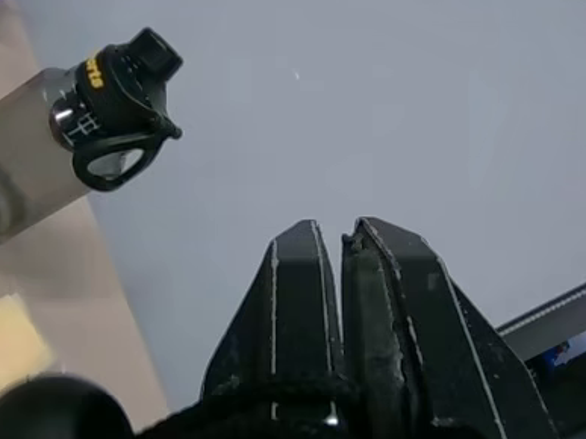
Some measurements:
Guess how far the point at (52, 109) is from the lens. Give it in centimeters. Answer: ~36.2 cm
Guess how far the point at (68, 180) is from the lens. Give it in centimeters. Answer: ~36.4 cm
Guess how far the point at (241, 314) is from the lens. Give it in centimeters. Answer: ~7.5 cm
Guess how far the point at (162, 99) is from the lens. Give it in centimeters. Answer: ~37.8 cm
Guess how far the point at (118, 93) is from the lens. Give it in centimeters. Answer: ~35.5 cm
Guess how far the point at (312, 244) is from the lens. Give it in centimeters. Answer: ~8.5 cm
